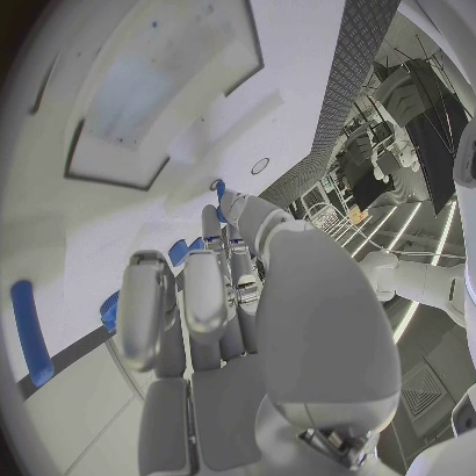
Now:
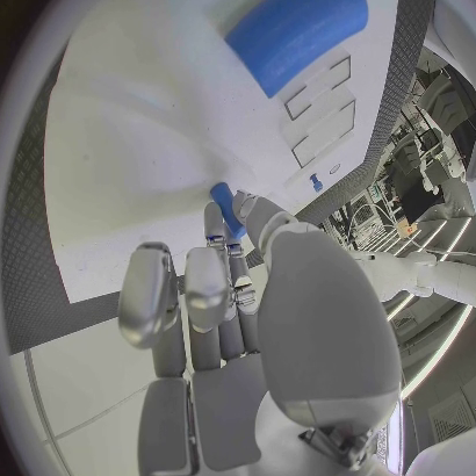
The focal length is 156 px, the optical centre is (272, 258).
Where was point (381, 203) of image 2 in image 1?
[333, 193]
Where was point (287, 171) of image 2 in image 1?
[147, 193]
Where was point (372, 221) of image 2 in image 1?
[325, 210]
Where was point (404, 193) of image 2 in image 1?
[356, 182]
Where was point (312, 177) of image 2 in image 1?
[217, 185]
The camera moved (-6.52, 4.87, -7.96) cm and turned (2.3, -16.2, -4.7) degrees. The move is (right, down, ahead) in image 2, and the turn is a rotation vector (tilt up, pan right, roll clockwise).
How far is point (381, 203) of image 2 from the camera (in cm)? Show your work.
Match in image 1: (333, 193)
Lens distortion: too large to triangulate
Depth ≈ 267.6 cm
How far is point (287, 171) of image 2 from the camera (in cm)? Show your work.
Match in image 1: (147, 193)
Lens distortion: too large to triangulate
Depth ≈ 17.0 cm
